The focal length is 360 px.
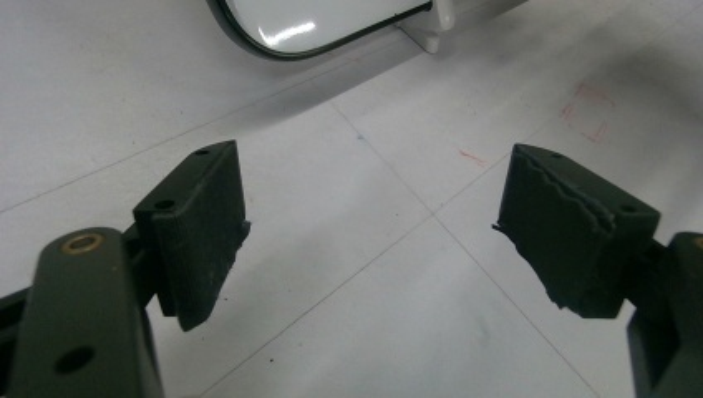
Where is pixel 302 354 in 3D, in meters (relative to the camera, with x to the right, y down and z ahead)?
(-0.017, 0.054, 0.125)

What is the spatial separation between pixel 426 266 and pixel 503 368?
0.047m

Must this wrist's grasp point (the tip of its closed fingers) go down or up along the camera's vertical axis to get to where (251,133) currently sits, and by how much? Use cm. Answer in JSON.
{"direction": "up", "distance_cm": 2.5}

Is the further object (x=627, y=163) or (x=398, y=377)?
(x=627, y=163)

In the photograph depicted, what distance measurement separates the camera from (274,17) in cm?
14.4

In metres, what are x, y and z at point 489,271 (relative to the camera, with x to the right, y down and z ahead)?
(0.059, 0.031, 0.154)

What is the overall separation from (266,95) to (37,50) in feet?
0.343

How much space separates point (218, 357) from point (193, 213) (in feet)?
0.220

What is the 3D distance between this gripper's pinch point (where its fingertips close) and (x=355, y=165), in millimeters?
61

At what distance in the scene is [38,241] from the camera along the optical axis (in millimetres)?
126

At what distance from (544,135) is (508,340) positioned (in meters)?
0.119

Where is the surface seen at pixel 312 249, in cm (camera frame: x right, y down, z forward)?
(-1.6, 2.0, 14.4)

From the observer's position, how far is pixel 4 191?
0.132m

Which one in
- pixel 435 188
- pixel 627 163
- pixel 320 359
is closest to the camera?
pixel 320 359

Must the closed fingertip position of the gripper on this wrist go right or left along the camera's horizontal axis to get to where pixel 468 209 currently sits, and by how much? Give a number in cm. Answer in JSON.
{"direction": "right", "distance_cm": 4.9}

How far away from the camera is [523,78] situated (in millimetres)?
221

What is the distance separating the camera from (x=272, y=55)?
14.9cm

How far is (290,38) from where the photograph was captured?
0.151 m

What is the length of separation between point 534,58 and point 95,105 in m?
0.250

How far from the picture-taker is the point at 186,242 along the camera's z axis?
7.3cm

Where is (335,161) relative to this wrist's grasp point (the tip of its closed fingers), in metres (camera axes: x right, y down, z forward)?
(-0.012, -0.013, 0.058)

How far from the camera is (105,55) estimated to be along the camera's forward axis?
0.170 metres

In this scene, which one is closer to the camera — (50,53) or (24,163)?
(24,163)

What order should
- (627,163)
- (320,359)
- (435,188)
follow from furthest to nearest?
(627,163), (435,188), (320,359)

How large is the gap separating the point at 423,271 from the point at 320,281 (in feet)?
0.140

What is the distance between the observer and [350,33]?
16.8 centimetres

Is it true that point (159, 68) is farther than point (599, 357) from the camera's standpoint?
Yes
